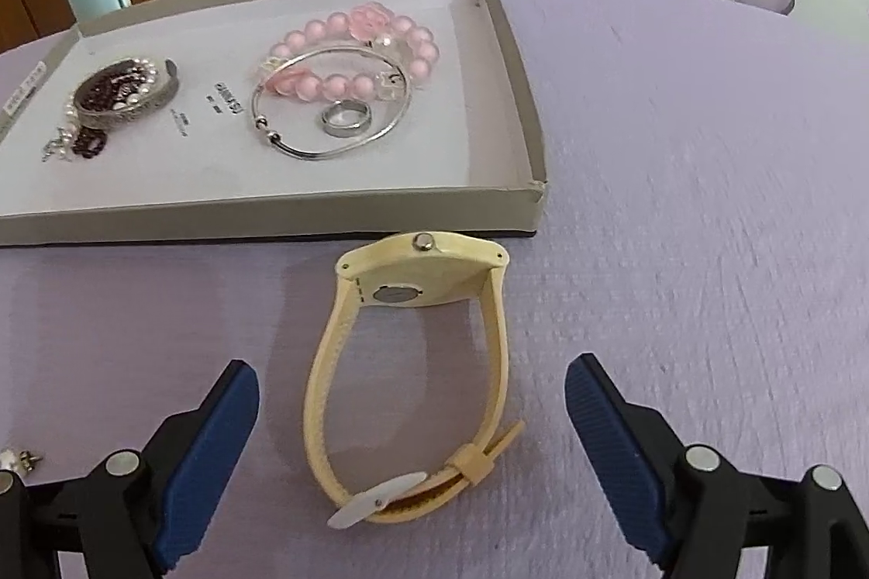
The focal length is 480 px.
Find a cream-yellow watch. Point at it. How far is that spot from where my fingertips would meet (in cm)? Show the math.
Where the fingertips would meet: pixel (417, 369), depth ≈ 12.9 cm
Cream-yellow watch: pixel (429, 267), depth ≈ 12.7 cm
Ahead = object depth − fingertip depth = 12.7 − 12.9 = -0.2 cm
Right of the fingertips ≈ 0.3 cm
Down from the fingertips ≈ -2.9 cm
Total distance = √(ahead² + right² + down²) = √((-0.2)² + 0.3² + (-2.9)²) = 2.9 cm
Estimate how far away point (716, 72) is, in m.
0.235
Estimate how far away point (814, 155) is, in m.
0.193
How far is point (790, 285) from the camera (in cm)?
14.9
